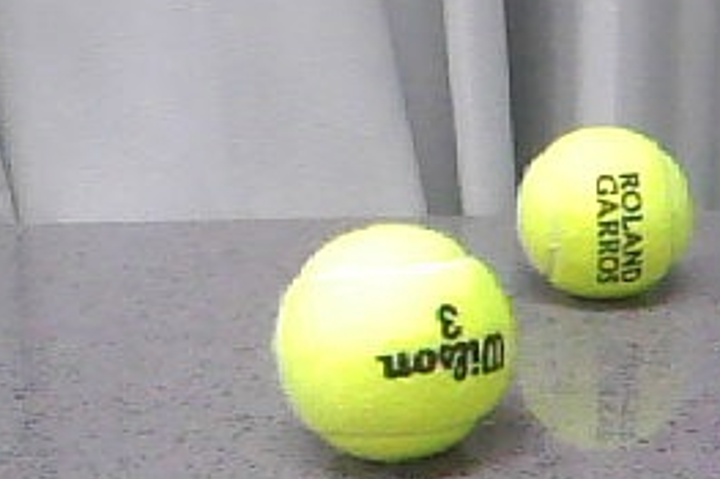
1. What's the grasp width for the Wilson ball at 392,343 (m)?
0.069 m
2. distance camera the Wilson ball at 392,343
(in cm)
36.2 cm
